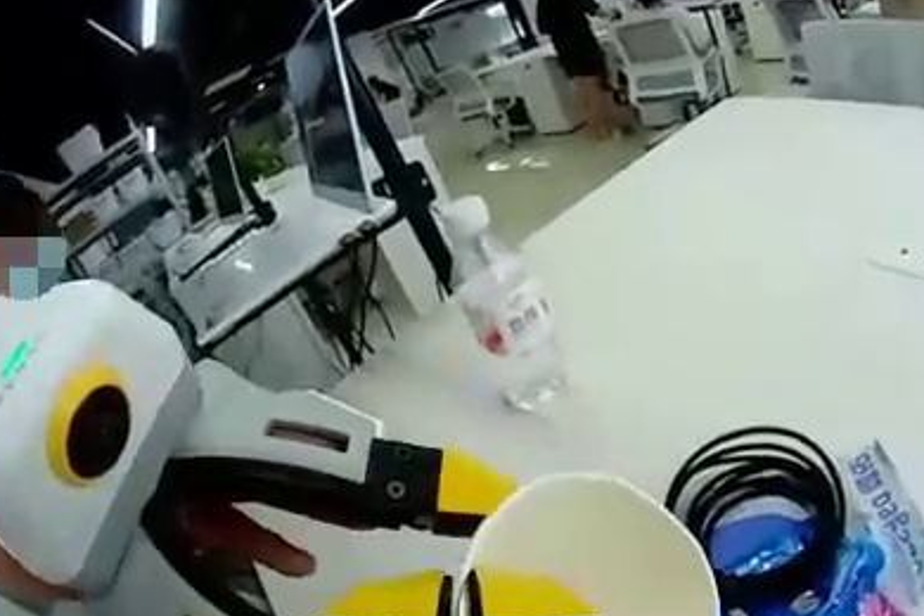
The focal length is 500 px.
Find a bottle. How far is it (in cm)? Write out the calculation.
Location: (503, 302)
Endpoints: (468, 316), (537, 285)
Size in pixels = √((537 − 468)² + (316 − 285)²) = 76 px
Actual size ≈ 5.4 cm
Depth = focal length × actual size / size in pixels = 500 × 5.4 / 76 = 35.5 cm
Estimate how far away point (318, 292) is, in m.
1.648
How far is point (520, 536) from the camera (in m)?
0.116
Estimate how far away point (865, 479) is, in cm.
20.0
